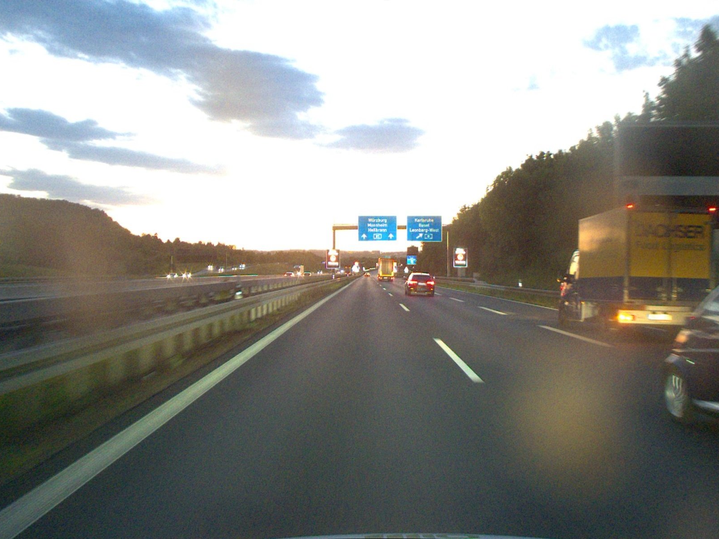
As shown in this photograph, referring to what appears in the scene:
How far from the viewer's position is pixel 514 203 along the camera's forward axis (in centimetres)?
7226

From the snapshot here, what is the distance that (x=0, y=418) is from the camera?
790 centimetres

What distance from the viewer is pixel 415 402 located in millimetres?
8424

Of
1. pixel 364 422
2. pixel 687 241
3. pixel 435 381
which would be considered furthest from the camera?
pixel 687 241

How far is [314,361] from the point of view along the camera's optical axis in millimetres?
12014

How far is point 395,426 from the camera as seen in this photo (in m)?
7.08

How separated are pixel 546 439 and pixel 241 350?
26.4ft

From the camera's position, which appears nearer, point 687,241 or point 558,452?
point 558,452

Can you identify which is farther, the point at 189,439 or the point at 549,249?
the point at 549,249

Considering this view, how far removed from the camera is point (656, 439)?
653 cm

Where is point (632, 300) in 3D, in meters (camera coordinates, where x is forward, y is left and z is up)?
(15.76, -6.01, -0.65)

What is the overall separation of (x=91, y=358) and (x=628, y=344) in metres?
11.5

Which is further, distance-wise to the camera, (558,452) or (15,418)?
(15,418)

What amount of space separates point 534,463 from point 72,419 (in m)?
4.77

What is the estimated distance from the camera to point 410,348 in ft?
47.0

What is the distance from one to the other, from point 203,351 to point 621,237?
9640mm

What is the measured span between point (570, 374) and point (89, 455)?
7.28 meters

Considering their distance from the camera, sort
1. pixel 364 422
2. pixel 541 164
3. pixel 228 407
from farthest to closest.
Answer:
pixel 541 164 > pixel 228 407 > pixel 364 422

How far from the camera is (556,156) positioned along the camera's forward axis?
7520 centimetres

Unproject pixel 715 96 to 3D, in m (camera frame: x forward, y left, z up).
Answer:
(34.67, -17.28, 8.00)

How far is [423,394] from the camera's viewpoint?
29.4 feet

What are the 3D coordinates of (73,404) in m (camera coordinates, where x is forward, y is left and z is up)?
(8.69, 3.38, -1.51)

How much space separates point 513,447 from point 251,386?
165 inches
